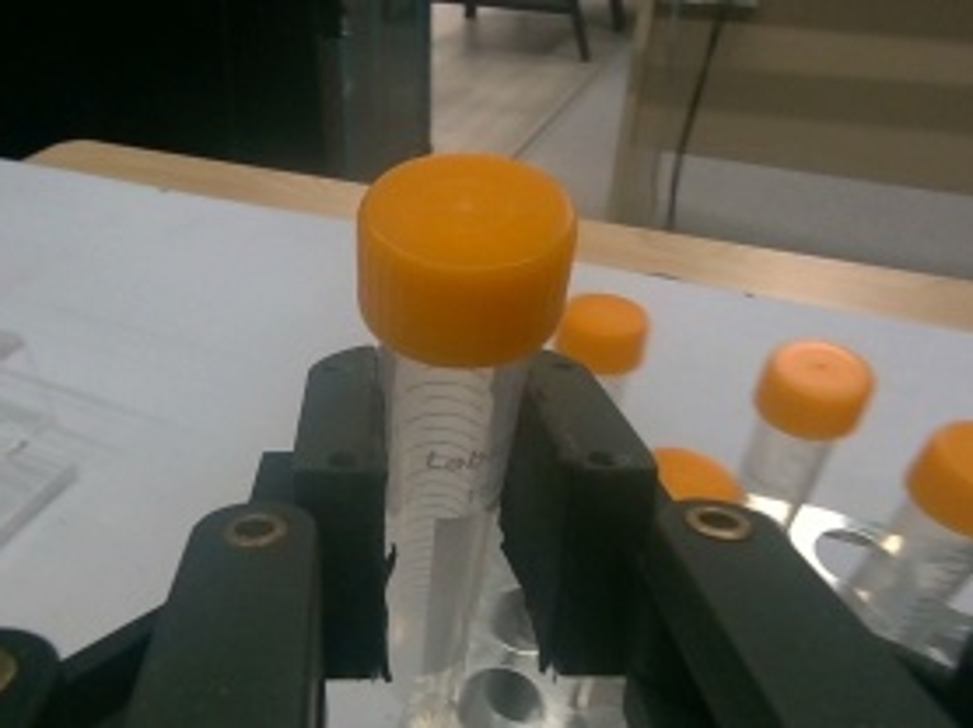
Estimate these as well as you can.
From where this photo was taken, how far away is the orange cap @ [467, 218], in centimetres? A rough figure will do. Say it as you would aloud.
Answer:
Six centimetres
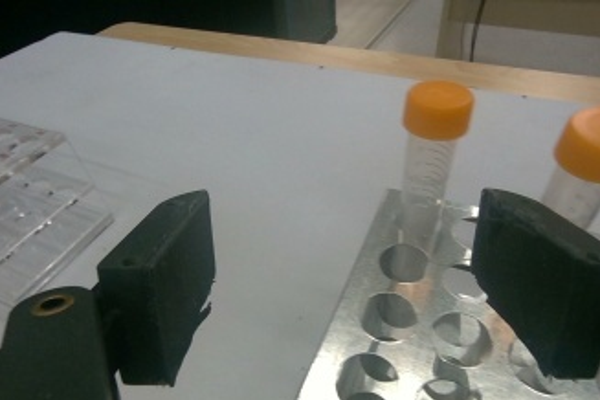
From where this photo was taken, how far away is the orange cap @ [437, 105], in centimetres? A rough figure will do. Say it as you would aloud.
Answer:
Twelve centimetres
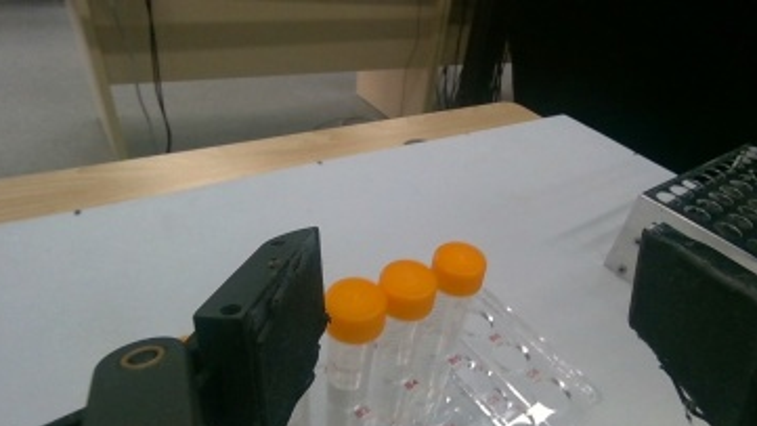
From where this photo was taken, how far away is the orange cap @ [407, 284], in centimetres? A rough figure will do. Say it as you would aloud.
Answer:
Sixteen centimetres
